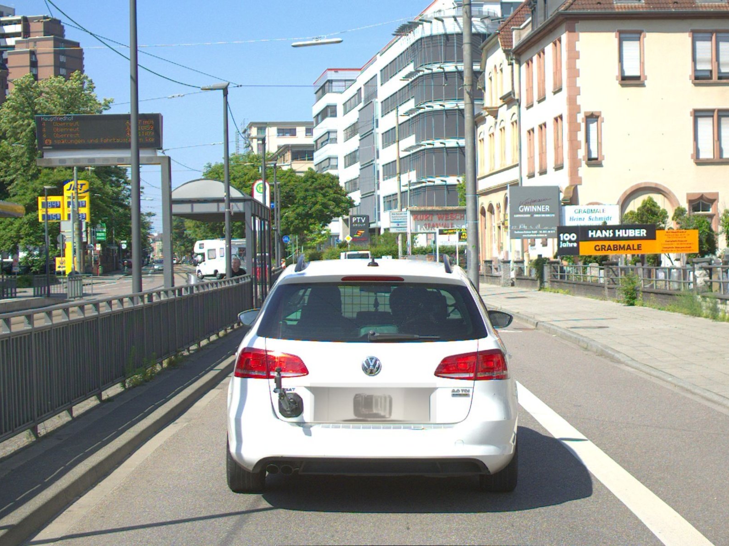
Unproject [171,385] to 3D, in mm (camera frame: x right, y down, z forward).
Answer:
(-2031, 1174, 16431)

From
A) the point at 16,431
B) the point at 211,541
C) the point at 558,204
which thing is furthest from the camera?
the point at 558,204

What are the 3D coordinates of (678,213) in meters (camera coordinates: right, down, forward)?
(10.91, -2.05, 54.04)

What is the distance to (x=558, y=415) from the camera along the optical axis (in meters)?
14.3

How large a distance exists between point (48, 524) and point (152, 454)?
9.97ft

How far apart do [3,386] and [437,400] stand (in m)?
3.59

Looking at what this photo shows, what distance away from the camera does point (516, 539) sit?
321 inches

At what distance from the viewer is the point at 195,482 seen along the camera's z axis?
1005 centimetres

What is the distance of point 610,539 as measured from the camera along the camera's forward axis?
8.11 m

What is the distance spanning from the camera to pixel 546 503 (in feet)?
30.4

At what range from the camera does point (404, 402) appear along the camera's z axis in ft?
27.3

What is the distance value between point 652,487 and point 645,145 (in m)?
57.5

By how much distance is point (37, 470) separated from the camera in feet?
33.1

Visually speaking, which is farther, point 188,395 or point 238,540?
point 188,395

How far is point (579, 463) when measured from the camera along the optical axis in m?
11.1

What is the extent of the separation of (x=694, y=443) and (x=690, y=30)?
55.8 metres

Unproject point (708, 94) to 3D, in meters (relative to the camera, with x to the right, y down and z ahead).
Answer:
(14.54, -7.49, 65.75)

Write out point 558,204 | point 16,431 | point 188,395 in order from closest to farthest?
point 16,431 → point 188,395 → point 558,204

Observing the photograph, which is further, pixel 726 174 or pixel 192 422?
pixel 726 174

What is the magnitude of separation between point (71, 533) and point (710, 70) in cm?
6074

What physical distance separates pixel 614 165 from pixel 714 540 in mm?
58894

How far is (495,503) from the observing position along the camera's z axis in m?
8.59

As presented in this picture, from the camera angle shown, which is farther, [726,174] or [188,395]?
[726,174]
